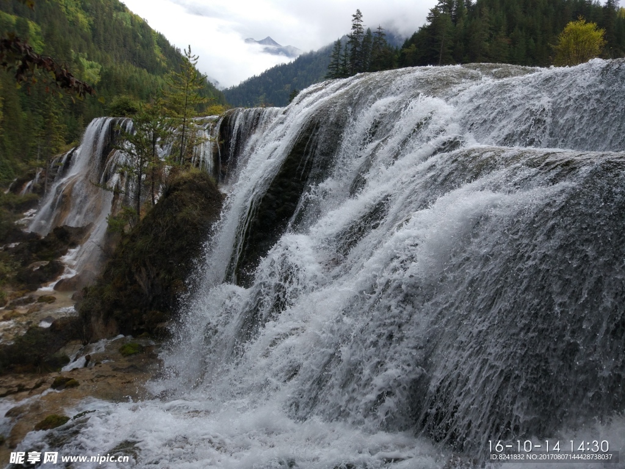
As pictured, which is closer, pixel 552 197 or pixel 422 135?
pixel 552 197

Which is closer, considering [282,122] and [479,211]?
[479,211]

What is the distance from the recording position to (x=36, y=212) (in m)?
31.2

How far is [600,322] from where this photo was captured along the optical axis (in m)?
3.60

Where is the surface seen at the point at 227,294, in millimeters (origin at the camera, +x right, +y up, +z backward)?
(-2394, -1702, -10758)

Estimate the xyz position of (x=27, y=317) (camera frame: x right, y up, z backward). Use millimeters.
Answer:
(-12765, -3708, -17031)

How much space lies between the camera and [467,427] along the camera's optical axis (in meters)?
4.04

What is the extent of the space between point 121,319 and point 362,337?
1082cm

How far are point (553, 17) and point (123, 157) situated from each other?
49.1 meters

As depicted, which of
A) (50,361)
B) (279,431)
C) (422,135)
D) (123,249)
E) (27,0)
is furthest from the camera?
(123,249)

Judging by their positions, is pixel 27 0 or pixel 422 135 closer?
pixel 27 0

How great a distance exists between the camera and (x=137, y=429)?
6.22 m

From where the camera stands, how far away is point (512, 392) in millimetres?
3822

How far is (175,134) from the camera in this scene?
2217cm

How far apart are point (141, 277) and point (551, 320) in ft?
42.5

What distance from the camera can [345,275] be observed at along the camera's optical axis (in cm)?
738

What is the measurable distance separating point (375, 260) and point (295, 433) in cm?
277

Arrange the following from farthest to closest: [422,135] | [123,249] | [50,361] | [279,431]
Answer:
[123,249], [50,361], [422,135], [279,431]

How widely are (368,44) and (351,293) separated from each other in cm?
4291

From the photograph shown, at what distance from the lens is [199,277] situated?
41.5 feet

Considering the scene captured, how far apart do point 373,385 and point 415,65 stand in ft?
127

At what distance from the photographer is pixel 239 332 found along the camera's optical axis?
9.11 meters

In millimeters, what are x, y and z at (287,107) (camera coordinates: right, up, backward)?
(-1226, 6282, -18844)
